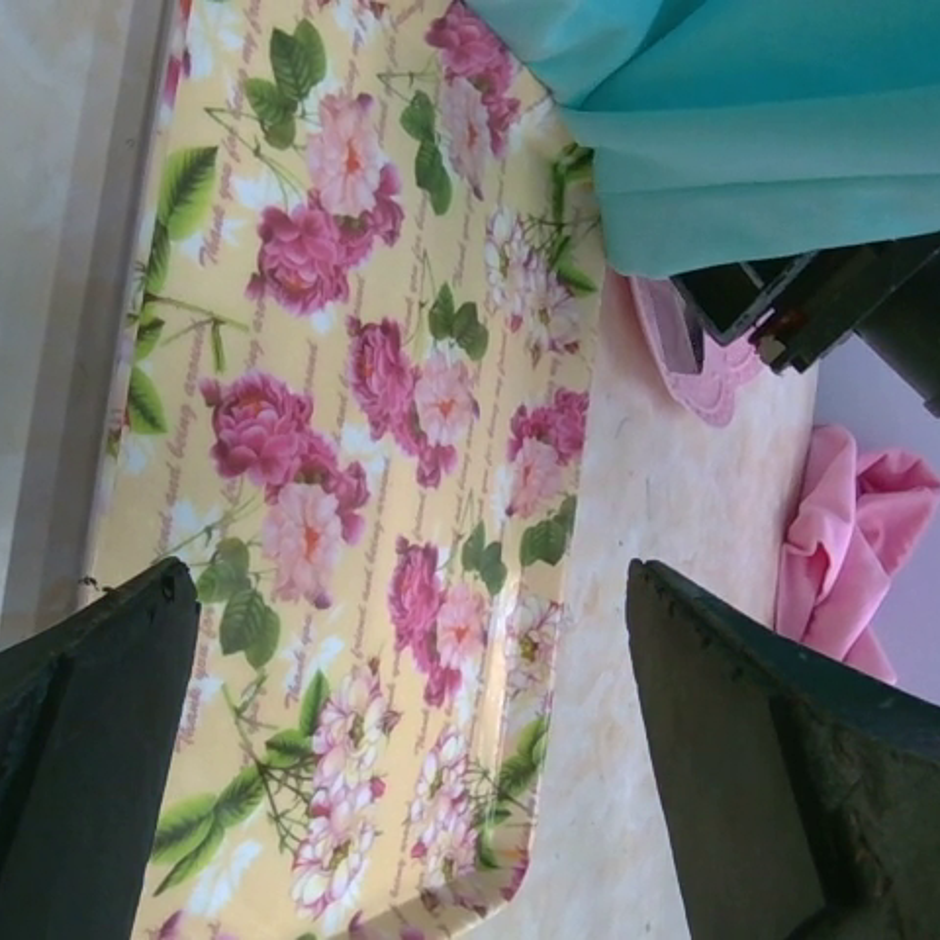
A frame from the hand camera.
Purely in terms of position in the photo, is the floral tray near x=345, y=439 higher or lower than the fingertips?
higher
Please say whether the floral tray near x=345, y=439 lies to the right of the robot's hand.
no
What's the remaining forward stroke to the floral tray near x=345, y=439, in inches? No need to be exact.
3 in
